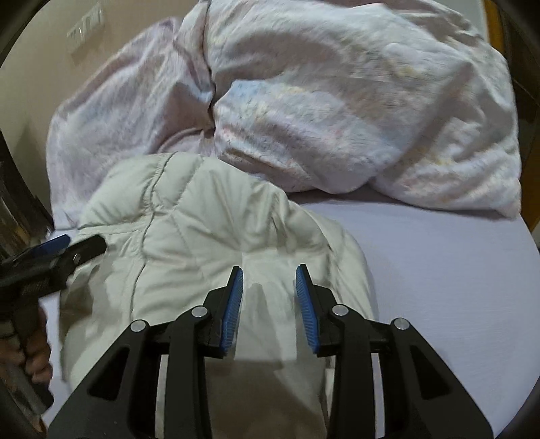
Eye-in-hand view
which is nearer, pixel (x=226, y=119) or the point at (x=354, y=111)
the point at (x=354, y=111)
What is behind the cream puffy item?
a bunched-up patterned fabric
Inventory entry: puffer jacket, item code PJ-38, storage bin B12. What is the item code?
PJ-38
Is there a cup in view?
No, there is no cup in view.
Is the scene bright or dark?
The scene is fairly bright.
